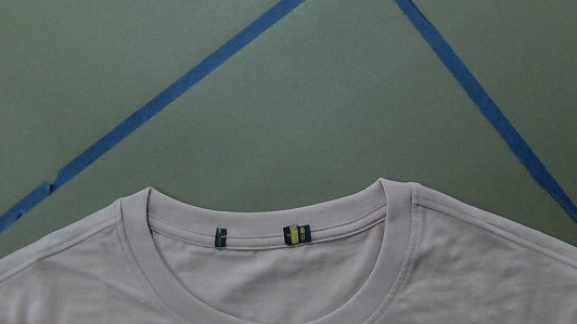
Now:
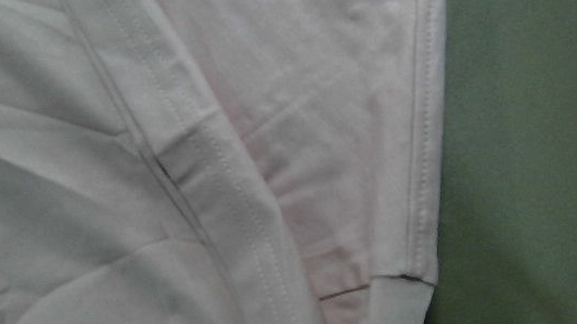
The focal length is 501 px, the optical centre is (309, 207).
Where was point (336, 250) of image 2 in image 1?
out of view
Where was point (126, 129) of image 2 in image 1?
out of view
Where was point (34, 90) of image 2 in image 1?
out of view
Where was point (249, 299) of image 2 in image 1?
out of view
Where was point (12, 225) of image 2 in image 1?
out of view
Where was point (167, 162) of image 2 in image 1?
out of view
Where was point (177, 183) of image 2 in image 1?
out of view
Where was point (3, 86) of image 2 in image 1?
out of view
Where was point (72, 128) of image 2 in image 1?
out of view
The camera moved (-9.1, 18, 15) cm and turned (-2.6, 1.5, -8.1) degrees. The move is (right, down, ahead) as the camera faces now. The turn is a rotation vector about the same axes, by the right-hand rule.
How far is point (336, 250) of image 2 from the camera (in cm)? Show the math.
Match in image 1: out of view, so can't triangulate
Depth by eye ≈ 17.3 cm
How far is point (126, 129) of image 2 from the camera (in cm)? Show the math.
Match in image 1: out of view, so can't triangulate
Depth by eye ≈ 17.8 cm
